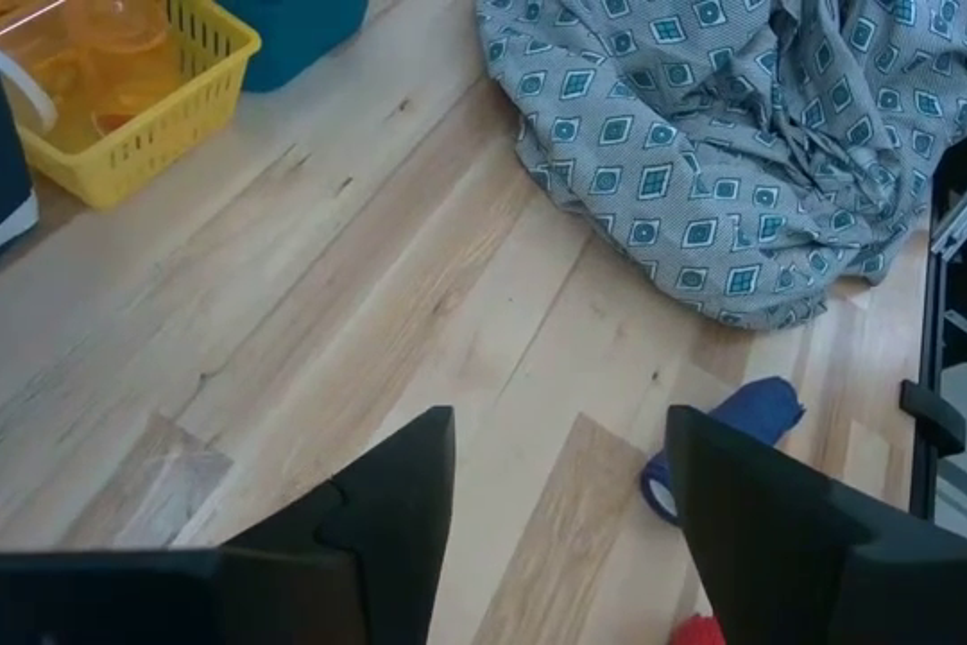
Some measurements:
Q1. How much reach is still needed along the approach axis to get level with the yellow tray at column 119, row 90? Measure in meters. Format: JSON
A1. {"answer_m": 0.215}

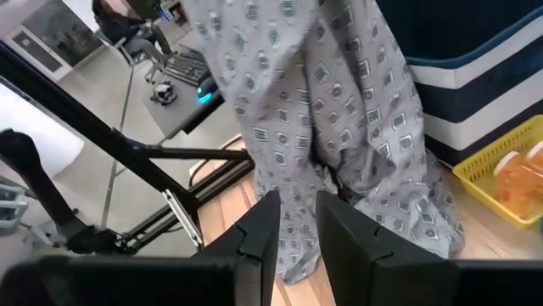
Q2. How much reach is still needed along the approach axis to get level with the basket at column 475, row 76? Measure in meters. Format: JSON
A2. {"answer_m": 0.219}

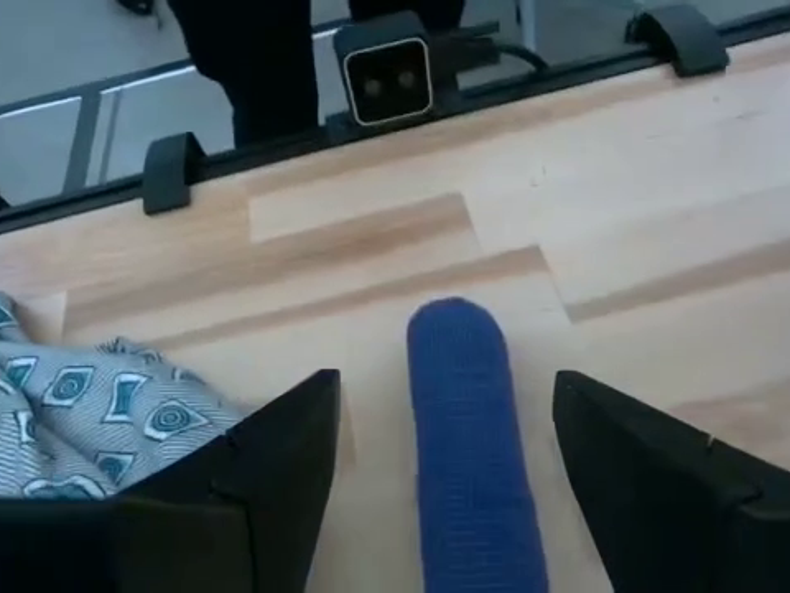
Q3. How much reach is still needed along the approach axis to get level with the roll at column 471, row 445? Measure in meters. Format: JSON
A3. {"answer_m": 0.051}

